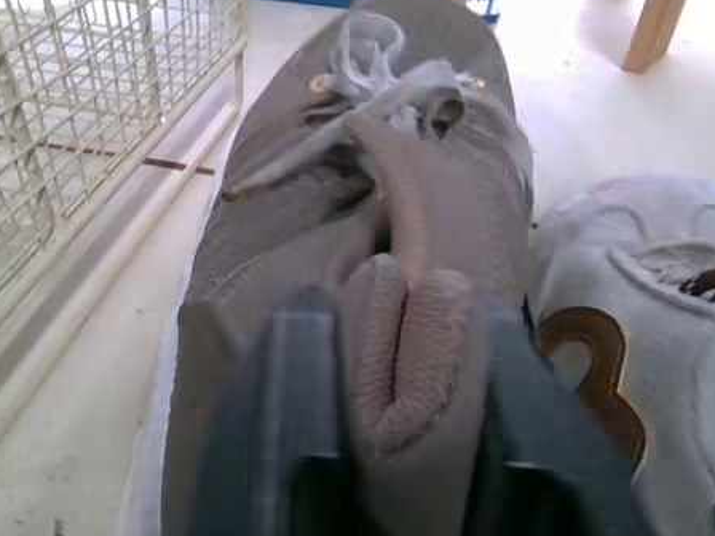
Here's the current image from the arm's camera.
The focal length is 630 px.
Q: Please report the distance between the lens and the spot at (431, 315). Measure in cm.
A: ~8 centimeters
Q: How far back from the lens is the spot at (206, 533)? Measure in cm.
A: ~6 centimeters
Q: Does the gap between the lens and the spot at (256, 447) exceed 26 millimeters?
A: yes
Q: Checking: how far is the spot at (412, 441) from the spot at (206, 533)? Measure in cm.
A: ~2 centimeters
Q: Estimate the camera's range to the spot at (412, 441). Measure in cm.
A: ~7 centimeters
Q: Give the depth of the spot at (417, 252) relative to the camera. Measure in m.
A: ~0.10 meters
